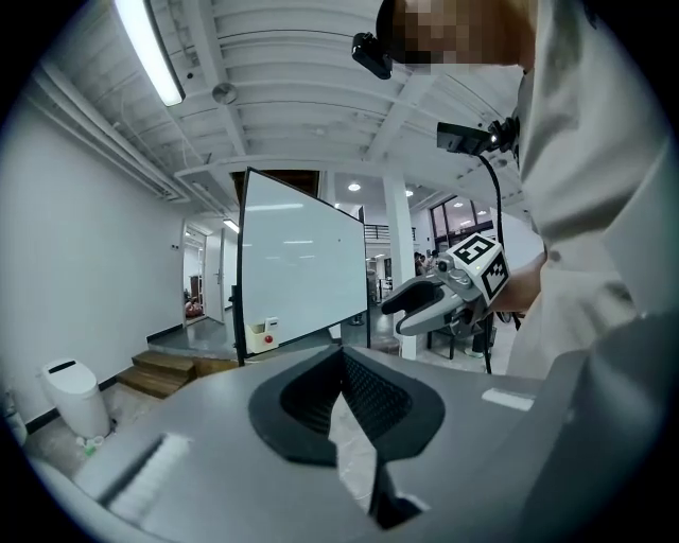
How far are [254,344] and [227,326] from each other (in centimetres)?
300.9

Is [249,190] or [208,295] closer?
[249,190]

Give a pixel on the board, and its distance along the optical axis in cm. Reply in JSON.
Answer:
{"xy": [301, 269], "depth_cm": 91.2}

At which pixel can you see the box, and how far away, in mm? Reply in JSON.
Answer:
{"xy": [261, 336], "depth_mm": 583}

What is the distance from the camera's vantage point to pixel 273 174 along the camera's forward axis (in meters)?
2.094

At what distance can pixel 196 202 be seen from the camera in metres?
2.359

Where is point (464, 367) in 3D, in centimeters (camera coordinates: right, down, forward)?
(153.7, 120.4, 147.6)

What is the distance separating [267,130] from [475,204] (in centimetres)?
748.4

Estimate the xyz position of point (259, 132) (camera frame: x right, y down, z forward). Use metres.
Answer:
(-0.946, -1.651, 1.452)

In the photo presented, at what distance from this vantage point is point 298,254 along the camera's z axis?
0.900 m

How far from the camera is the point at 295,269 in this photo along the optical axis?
87.3cm

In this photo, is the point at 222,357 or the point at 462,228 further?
the point at 462,228

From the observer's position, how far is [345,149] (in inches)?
73.69

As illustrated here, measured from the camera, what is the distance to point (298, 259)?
0.898 metres

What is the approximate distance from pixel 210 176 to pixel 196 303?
3197mm

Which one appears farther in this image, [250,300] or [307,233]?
[307,233]

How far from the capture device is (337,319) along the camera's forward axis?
45.18 inches

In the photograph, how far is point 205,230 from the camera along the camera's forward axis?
2.991 meters

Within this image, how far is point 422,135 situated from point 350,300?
87.27 inches
